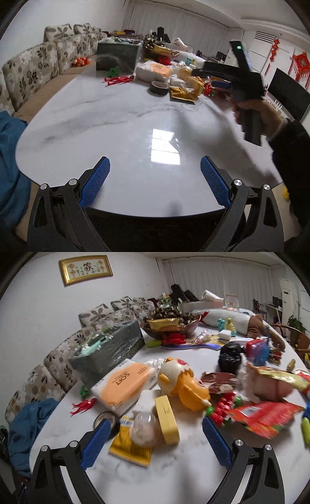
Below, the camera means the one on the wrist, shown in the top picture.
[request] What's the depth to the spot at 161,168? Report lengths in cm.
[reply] 14.9
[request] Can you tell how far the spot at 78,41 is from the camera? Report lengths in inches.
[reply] 45.1
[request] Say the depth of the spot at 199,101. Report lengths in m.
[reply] 0.320
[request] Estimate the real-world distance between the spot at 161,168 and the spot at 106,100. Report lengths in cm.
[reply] 17.1
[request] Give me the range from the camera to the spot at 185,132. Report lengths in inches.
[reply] 8.3
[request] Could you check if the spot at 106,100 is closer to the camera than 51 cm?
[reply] Yes.
